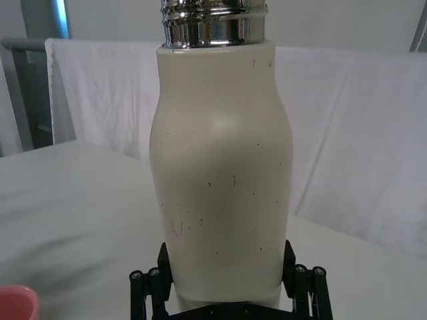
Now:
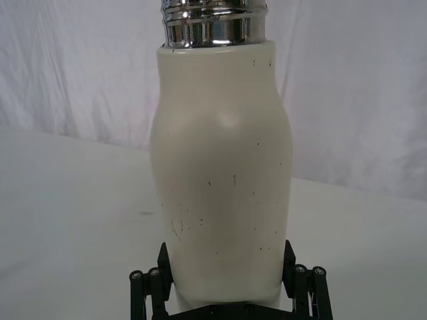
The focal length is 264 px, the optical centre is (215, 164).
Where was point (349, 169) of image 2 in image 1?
[370, 224]
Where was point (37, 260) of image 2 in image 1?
[122, 258]
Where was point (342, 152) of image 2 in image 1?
[365, 208]
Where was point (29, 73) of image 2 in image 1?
[111, 102]
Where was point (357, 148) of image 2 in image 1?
[379, 207]
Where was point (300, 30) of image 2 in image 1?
[340, 107]
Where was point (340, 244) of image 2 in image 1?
[353, 286]
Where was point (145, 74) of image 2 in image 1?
hidden
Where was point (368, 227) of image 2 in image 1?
[379, 276]
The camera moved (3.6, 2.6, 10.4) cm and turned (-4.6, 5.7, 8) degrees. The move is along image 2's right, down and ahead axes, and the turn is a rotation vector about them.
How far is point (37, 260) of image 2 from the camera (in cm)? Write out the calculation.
Same point in image 1: (122, 258)
Lens distortion: small
With the camera's turn undone = (122, 258) rotated by (4.6, -5.7, -8) degrees = (107, 252)
Parallax in x = 107 - 37 = 70 px
Pixels from centre = 107 - 215 = -108 px
Depth = (focal length * move right - pixels from centre * move ahead) / parallax = (264 * 3.6 - (-108) * 10.4) / 70 = (950.4 - (-1123.2)) / 70 = 2073.6 / 70 = 29.6 cm
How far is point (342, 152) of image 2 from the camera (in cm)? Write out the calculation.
Same point in image 1: (365, 208)
Lens distortion: small
With the camera's turn undone = (365, 208) rotated by (4.6, -5.7, -8) degrees = (334, 167)
Parallax in y = 167 - 152 = 15 px
Pixels from centre = 167 - 164 = 3 px
Depth = (focal length * move down - pixels from centre * move ahead) / parallax = (264 * 2.6 - 3 * 10.4) / 15 = (686.4 - 31.2) / 15 = 655.2 / 15 = 43.7 cm
